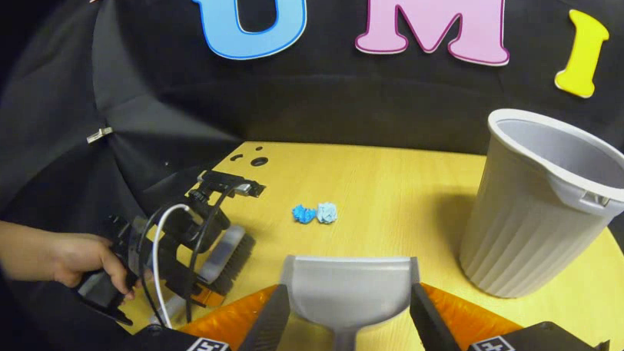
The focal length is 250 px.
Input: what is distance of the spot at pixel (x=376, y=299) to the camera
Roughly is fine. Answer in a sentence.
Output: The distance from the camera to the spot at pixel (x=376, y=299) is 30 centimetres.
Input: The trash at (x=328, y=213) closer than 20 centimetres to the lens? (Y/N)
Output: N
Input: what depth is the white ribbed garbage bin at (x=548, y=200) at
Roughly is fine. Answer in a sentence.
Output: The distance from the camera to the white ribbed garbage bin at (x=548, y=200) is 14 centimetres.
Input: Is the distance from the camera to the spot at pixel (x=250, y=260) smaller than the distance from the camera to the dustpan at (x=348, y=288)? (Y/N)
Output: N
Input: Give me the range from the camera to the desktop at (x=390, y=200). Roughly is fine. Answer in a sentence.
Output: The desktop at (x=390, y=200) appears at a camera distance of 50 centimetres.
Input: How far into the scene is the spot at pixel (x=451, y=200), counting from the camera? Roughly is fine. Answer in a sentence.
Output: By my estimate, the spot at pixel (x=451, y=200) is 47 centimetres from the camera.
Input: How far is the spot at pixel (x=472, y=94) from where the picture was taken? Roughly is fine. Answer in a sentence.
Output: The image puts the spot at pixel (x=472, y=94) at a depth of 48 centimetres.
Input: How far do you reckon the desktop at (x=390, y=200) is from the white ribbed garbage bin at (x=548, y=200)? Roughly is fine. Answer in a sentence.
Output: As the crow flies, the desktop at (x=390, y=200) to the white ribbed garbage bin at (x=548, y=200) is 36 centimetres.
